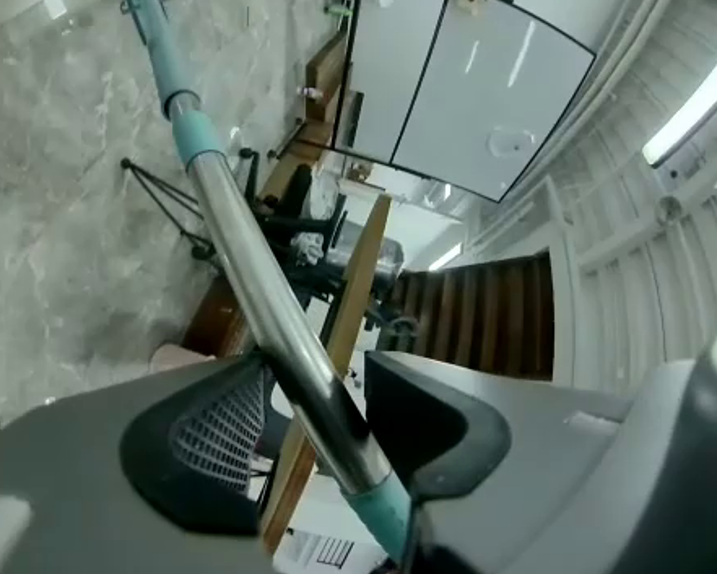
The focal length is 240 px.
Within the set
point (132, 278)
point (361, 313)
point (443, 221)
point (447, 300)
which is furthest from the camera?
point (443, 221)

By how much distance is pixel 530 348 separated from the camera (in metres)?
2.17

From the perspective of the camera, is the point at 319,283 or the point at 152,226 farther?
the point at 319,283

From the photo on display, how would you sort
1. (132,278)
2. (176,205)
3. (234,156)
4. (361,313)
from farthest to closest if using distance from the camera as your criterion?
(234,156) → (176,205) → (132,278) → (361,313)

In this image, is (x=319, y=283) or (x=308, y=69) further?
(x=308, y=69)

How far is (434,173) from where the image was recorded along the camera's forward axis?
1608 mm

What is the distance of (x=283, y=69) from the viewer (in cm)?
106.3

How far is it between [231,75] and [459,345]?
2974 millimetres

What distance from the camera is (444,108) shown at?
1199mm

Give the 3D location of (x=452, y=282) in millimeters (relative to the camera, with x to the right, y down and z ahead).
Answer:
(1212, -40, 3164)

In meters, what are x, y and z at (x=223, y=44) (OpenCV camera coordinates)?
(-0.479, -0.901, 0.547)

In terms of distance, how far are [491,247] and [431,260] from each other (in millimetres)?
1731

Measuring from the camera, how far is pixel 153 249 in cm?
71.3

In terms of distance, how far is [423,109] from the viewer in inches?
48.42

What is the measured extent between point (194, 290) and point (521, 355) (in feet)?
8.97

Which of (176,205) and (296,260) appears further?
(296,260)

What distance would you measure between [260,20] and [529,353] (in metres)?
3.13

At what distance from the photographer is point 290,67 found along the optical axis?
112.6cm

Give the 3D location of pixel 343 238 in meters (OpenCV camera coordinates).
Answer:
(-0.154, -0.530, 2.640)

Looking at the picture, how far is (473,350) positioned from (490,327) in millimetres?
293

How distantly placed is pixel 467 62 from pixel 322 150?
1161 millimetres

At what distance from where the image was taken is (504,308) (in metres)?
2.58

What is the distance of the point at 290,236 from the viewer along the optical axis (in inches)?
39.79
